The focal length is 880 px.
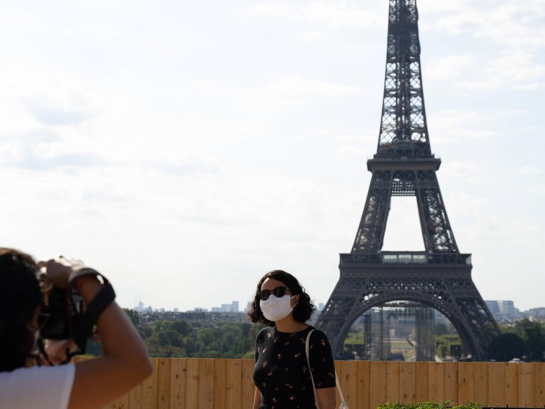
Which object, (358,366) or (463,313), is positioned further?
(463,313)

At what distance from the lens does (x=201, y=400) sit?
1256 centimetres

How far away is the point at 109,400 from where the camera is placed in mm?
2732

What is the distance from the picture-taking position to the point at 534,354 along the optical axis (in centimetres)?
7580

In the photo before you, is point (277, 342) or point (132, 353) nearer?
point (132, 353)

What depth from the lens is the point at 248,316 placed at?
21.0 feet

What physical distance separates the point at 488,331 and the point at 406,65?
19.1 m

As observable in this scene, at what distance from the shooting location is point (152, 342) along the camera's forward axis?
71441 millimetres

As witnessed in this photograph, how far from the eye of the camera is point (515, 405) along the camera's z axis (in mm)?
12640

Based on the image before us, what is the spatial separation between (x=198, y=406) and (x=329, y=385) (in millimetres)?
7237

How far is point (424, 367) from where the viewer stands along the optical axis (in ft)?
40.8

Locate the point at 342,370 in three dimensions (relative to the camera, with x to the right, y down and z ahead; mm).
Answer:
(984, 2339, 12412)

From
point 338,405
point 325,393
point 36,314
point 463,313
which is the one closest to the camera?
point 36,314

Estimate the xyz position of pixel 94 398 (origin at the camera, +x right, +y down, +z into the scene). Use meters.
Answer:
(-0.55, 0.60, 2.69)

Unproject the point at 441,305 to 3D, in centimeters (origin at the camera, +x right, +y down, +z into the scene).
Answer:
(1115, 665, 5828)

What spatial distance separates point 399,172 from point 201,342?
26.1m

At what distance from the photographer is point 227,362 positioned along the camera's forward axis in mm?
12524

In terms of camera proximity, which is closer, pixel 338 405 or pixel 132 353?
pixel 132 353

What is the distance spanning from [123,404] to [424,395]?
432 centimetres

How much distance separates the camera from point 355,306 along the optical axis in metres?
57.8

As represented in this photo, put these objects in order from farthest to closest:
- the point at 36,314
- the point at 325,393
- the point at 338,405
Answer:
the point at 338,405 → the point at 325,393 → the point at 36,314

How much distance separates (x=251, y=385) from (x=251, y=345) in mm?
59990

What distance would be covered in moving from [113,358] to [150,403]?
33.8 feet
